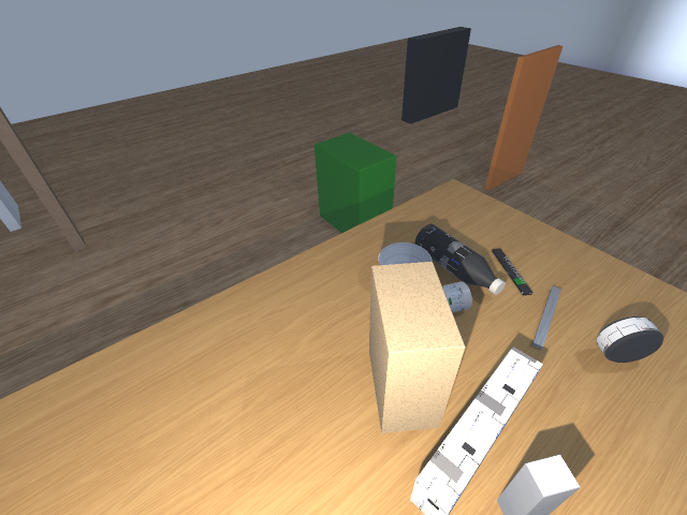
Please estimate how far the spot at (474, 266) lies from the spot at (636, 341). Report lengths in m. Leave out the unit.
0.271
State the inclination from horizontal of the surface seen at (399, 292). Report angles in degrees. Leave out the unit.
0
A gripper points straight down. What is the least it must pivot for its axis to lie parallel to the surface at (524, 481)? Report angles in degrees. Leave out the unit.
0
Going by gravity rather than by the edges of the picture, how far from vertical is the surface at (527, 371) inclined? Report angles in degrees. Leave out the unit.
90
